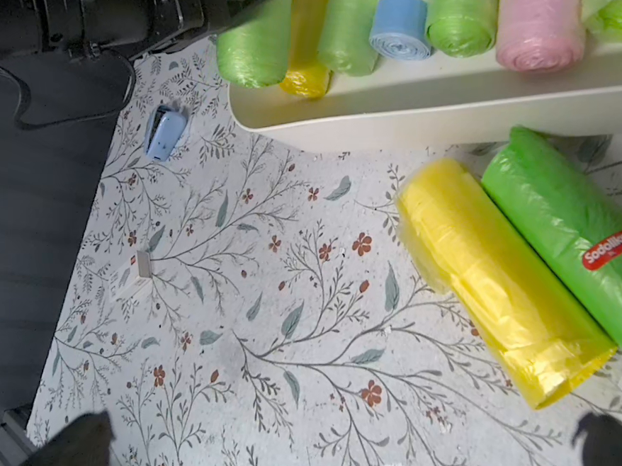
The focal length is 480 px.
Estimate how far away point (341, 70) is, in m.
0.385
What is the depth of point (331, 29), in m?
0.368
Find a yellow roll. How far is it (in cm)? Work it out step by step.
Location: (547, 343)
Edge pixels: (465, 306), (532, 250)
Span in pixels = sqrt((532 - 465)^2 + (306 - 250)^2) = 87 px
Real span: about 4.4 cm
Distance from the camera = focal length * real span / span in pixels = 480 * 4.4 / 87 = 24.3 cm
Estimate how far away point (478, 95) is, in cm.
33.2
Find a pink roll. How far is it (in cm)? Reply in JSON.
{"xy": [543, 35], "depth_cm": 26.9}
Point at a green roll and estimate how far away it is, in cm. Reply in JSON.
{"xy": [462, 12], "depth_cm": 30.2}
